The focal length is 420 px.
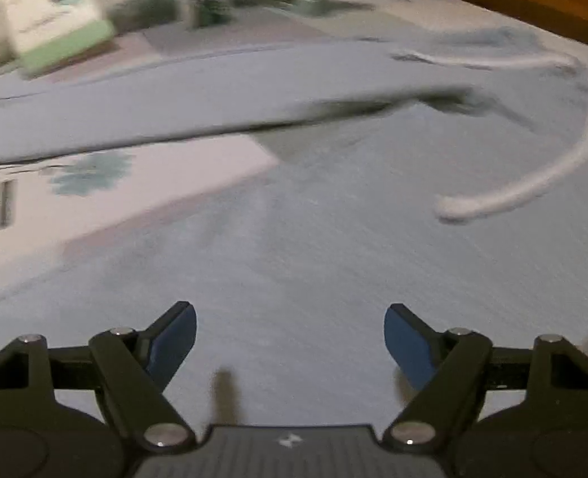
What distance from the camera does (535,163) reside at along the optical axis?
0.30 meters

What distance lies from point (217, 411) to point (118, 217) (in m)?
0.16

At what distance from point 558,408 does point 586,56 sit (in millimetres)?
754

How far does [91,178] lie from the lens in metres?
0.31

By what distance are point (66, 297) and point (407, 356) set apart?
0.19 metres

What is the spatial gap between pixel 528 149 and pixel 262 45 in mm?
366

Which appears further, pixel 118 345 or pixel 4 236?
pixel 4 236

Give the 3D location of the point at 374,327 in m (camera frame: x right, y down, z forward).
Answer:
(0.039, 0.043, 0.198)

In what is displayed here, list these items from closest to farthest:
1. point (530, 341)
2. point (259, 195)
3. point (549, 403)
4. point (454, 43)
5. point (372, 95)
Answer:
1. point (549, 403)
2. point (530, 341)
3. point (259, 195)
4. point (372, 95)
5. point (454, 43)

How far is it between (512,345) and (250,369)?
0.420ft

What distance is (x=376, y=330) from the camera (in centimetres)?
19.6

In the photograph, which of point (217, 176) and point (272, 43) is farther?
point (272, 43)

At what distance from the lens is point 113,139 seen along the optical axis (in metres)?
0.35

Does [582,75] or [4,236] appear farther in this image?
[582,75]

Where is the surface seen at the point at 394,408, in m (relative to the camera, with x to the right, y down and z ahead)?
(0.043, 0.073, 0.166)

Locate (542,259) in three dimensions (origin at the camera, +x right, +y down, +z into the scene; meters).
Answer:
(0.151, 0.015, 0.223)

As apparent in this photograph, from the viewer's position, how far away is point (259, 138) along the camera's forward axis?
342 mm

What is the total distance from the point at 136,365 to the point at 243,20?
688 mm

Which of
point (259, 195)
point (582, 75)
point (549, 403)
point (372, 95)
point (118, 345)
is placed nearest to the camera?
point (549, 403)

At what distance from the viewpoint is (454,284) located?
0.705ft

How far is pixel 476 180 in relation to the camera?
28.4cm

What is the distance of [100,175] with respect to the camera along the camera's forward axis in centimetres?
31.5

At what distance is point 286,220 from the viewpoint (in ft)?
0.84
